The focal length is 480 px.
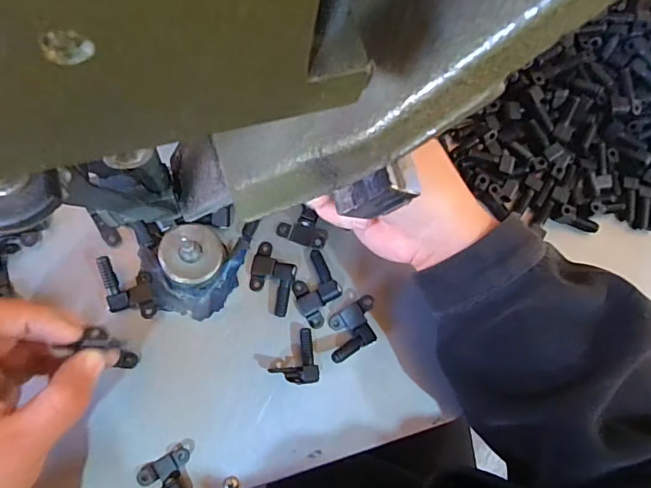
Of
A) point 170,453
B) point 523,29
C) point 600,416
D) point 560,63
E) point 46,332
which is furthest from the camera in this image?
point 560,63

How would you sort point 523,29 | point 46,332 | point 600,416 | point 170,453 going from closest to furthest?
point 523,29
point 46,332
point 600,416
point 170,453

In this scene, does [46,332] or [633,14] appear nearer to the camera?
[46,332]

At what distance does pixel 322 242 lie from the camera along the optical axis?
332 millimetres

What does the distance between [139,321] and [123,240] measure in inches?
2.21

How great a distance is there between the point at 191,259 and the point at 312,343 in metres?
0.097

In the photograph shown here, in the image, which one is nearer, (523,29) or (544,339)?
(523,29)

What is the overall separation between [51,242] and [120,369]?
3.75 inches

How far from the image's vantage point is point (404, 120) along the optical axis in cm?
11.8

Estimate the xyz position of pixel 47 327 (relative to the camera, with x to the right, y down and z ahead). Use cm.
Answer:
(-13.0, 3.9, 21.7)

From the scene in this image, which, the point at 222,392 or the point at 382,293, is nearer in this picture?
the point at 222,392

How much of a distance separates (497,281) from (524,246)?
2.4cm

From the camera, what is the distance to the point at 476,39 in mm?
104

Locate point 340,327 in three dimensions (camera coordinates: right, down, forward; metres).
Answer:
(0.010, 0.058, 0.321)

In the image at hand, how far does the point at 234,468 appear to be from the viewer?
0.291 m

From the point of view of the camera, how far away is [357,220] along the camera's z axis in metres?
0.280

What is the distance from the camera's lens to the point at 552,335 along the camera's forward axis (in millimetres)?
260

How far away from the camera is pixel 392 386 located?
0.319 m

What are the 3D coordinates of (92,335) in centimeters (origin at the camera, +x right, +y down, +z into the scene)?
(-11.5, 4.6, 23.0)

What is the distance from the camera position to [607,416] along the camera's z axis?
251 mm

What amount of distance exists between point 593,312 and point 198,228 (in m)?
0.240

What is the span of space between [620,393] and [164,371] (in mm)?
268

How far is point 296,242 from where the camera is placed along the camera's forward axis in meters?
0.334
